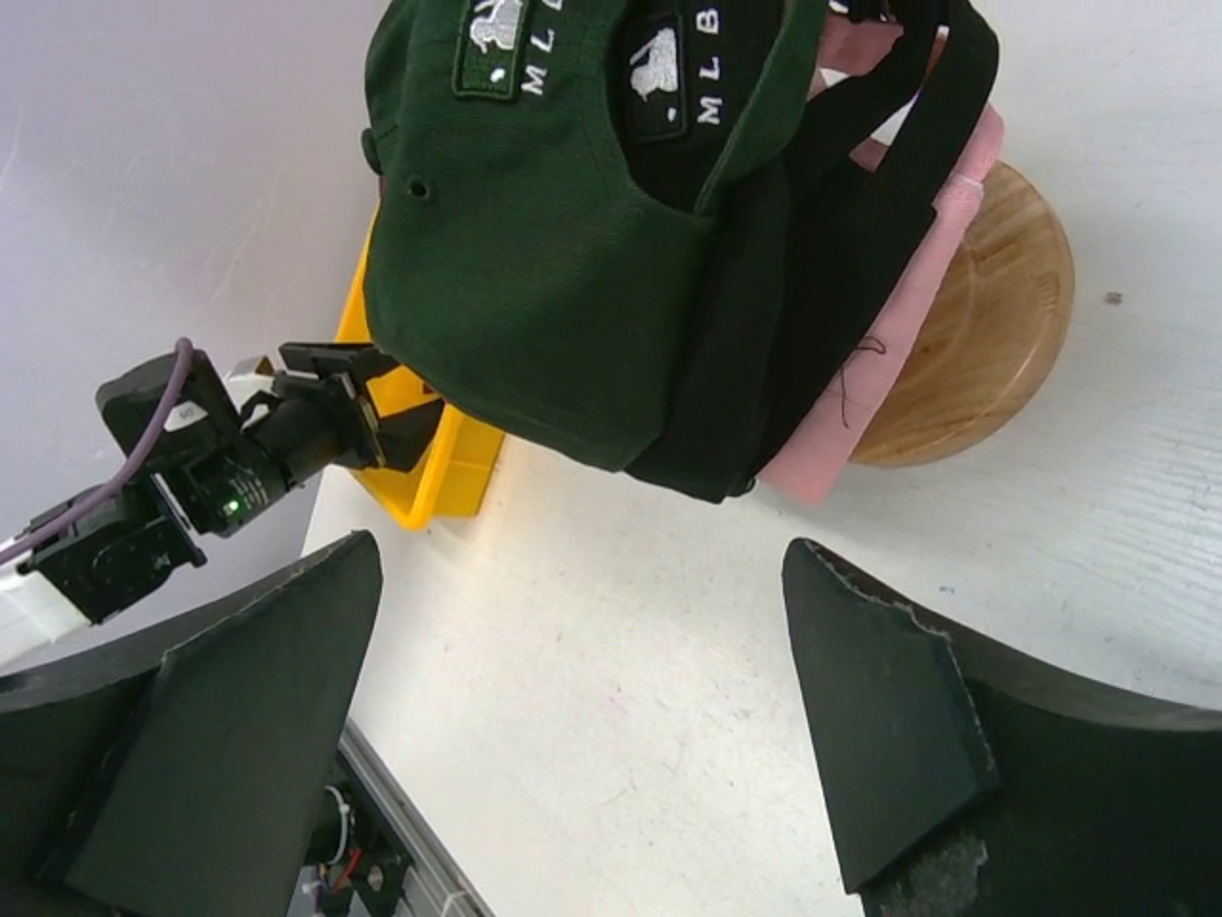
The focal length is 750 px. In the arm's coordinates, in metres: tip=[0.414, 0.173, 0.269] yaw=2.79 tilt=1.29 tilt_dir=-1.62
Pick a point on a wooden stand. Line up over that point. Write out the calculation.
Wooden stand: at (990, 339)
Spot straight below the gripper: (1011, 622)
Gap right in the image ≈ 0.015 m (measured in the arm's xy plane; from this camera angle, the point appears left of the landing spot)
Gap up in the image ≈ 0.118 m
Image right, in the arm's axes = (cos(yaw), sin(yaw)) = (cos(2.79), sin(2.79)) = (-0.939, 0.344)
Image up, in the arm's axes = (-sin(yaw), cos(yaw)) = (-0.344, -0.939)
Move = gap right * image right + gap up * image up = 0.015 * (-0.939, 0.344) + 0.118 * (-0.344, -0.939) = (-0.055, -0.106) m
Target = tip + move = (0.414, 0.173) + (-0.055, -0.106) = (0.359, 0.067) m
Distance to move = sqrt((-0.055)^2 + (-0.106)^2) = 0.119 m
Lined up before the move (within 0.02 m)? 0.119 >= 0.02, so no
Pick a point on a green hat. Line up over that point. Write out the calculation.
Green hat: at (531, 277)
Spot straight below the gripper: (1011, 622)
Gap right in the image ≈ -0.023 m
Gap up in the image ≈ 0.071 m
Image right, in the arm's axes = (cos(yaw), sin(yaw)) = (cos(2.79), sin(2.79)) = (-0.939, 0.344)
Image up, in the arm's axes = (-sin(yaw), cos(yaw)) = (-0.344, -0.939)
Move = gap right * image right + gap up * image up = -0.023 * (-0.939, 0.344) + 0.071 * (-0.344, -0.939) = (-0.003, -0.075) m
Target = tip + move = (0.414, 0.173) + (-0.003, -0.075) = (0.411, 0.098) m
Distance to move = sqrt((-0.003)^2 + (-0.075)^2) = 0.075 m
Lined up before the move (within 0.02 m)? 0.075 >= 0.02, so no
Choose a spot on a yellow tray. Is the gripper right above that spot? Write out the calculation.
Yellow tray: at (447, 486)
Spot straight below the gripper: (1011, 622)
Gap right in the image ≈ -0.378 m
Gap up in the image ≈ 0.119 m
Image right, in the arm's axes = (cos(yaw), sin(yaw)) = (cos(2.79), sin(2.79)) = (-0.939, 0.344)
Image up, in the arm's axes = (-sin(yaw), cos(yaw)) = (-0.344, -0.939)
Move = gap right * image right + gap up * image up = -0.378 * (-0.939, 0.344) + 0.119 * (-0.344, -0.939) = (0.314, -0.242) m
Target = tip + move = (0.414, 0.173) + (0.314, -0.242) = (0.728, -0.069) m
Distance to move = sqrt(0.314^2 + (-0.242)^2) = 0.396 m
Lined up (within 0.02 m)? 0.396 >= 0.02, so no
